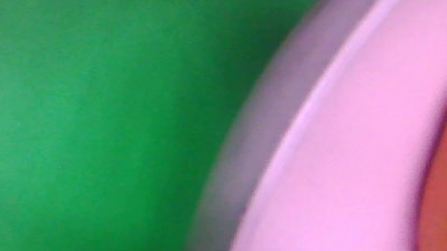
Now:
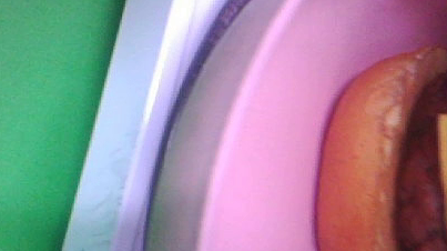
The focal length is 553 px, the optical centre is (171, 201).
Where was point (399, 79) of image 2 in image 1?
out of view
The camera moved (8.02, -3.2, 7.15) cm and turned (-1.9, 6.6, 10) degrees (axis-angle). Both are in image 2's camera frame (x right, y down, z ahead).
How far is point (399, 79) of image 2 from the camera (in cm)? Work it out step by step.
Same point in image 1: out of view, so can't triangulate
Estimated depth ≈ 17.8 cm
